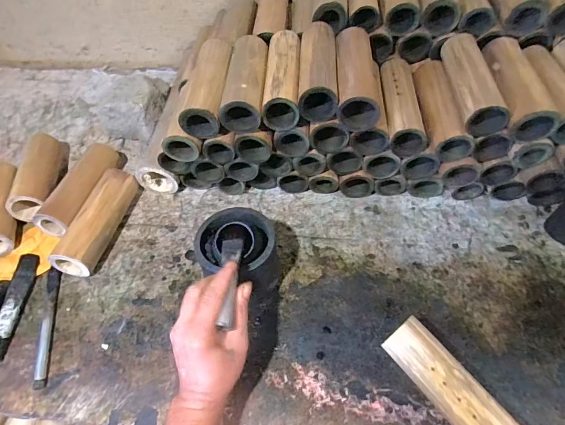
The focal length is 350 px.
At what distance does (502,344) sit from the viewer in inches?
18.12

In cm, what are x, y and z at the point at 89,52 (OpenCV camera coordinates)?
(-47.8, -39.5, 87.5)

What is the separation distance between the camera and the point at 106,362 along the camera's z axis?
0.465 meters

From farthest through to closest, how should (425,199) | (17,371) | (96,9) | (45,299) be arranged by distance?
(96,9)
(425,199)
(45,299)
(17,371)

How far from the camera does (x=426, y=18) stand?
0.554 meters

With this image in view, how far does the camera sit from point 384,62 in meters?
0.607

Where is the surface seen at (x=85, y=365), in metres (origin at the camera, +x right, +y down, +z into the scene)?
(-0.258, 0.200, 0.463)

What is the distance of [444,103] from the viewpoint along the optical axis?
0.523 m

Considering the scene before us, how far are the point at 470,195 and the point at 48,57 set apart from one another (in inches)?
40.14

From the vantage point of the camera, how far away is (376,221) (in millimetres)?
586

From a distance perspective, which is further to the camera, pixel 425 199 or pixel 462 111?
pixel 425 199

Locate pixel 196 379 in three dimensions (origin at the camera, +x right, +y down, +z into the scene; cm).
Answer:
(-8.5, 16.6, 35.2)

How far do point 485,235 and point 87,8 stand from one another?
94.0cm

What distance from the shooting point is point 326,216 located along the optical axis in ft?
1.954

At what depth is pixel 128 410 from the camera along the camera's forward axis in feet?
1.416

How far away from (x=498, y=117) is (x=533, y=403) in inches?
13.92

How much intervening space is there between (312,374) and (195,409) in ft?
0.528

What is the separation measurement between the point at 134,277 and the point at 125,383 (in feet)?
0.492

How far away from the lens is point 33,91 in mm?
840

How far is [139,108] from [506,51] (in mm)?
613

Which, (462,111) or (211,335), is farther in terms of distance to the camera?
(462,111)

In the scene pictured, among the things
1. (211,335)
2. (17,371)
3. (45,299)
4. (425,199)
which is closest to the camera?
(211,335)

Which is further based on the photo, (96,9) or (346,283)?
(96,9)
